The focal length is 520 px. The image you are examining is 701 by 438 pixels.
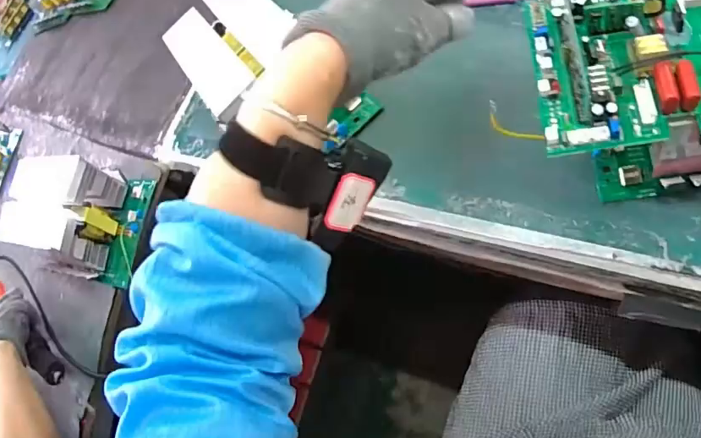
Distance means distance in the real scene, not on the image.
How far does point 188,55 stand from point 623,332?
52.8cm

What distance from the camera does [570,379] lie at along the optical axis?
46.6 cm

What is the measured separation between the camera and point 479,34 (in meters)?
0.444

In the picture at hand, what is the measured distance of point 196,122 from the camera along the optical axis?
1.883ft

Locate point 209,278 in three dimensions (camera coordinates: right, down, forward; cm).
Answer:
(-7.6, 3.1, 26.8)

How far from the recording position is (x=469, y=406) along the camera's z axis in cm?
51.0

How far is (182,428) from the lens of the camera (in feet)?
0.766

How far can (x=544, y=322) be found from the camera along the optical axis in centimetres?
49.6

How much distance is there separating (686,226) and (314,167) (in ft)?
0.860

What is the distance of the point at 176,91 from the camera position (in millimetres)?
611

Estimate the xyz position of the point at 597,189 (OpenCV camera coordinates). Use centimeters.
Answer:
(18.3, -2.2, 35.5)

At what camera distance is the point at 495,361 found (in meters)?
0.513

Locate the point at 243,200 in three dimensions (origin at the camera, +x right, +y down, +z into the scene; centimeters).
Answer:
(-6.0, -1.0, 28.4)

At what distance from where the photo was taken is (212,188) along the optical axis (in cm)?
29.2
